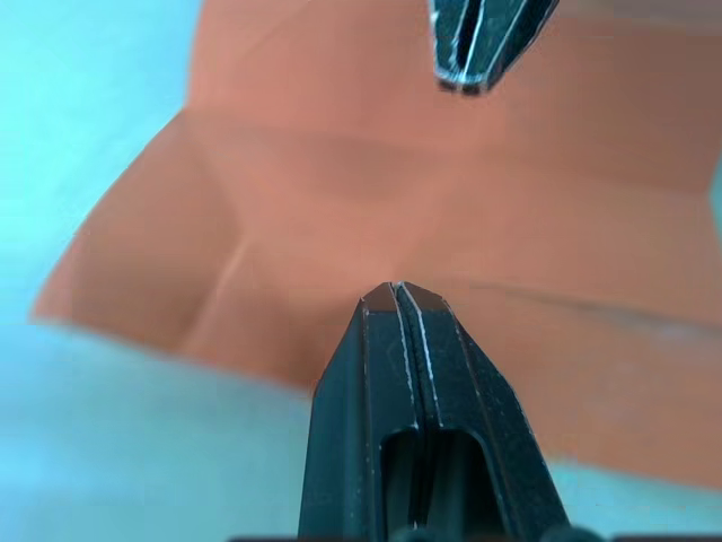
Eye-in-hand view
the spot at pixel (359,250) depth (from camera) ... 11 cm
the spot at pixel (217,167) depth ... 12 cm
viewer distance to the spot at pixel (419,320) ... 7 cm
